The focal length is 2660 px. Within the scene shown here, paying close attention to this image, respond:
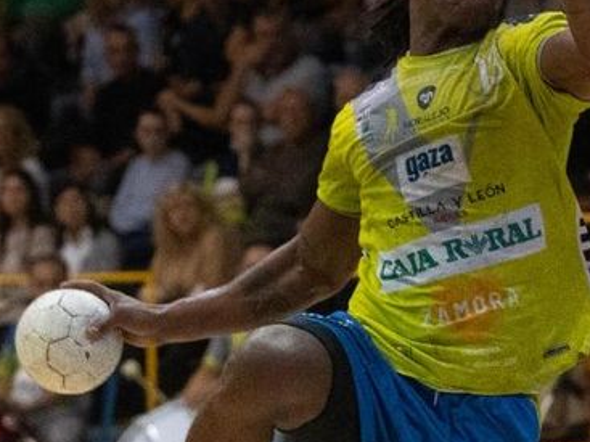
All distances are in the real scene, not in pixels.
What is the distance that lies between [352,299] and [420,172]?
43 cm

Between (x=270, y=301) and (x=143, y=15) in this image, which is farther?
(x=143, y=15)

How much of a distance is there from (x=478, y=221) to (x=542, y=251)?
18 centimetres

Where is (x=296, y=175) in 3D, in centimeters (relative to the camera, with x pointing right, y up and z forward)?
(1, 24, 1400)

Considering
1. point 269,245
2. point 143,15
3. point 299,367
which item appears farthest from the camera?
point 143,15

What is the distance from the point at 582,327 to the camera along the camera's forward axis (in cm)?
672

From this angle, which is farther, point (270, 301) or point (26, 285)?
point (26, 285)

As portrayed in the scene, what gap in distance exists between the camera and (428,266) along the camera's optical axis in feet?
21.8

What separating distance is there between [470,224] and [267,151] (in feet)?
26.1

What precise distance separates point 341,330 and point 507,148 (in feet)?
2.01

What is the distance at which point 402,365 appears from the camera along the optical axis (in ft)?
21.8

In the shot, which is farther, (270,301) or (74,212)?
(74,212)

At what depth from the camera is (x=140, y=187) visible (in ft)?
50.3

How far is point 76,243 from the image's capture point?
14.8 meters

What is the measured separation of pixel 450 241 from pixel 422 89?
0.39 meters

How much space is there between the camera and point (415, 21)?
686 centimetres

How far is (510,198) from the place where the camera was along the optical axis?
6568mm

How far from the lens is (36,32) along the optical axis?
56.8 feet

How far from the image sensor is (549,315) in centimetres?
664

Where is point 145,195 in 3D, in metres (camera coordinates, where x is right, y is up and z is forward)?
(-0.86, 0.15, 15.27)

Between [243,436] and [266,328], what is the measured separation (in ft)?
0.90

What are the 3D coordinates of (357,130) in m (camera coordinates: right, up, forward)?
(0.16, 0.23, 6.83)

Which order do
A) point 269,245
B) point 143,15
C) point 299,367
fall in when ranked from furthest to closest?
point 143,15, point 269,245, point 299,367
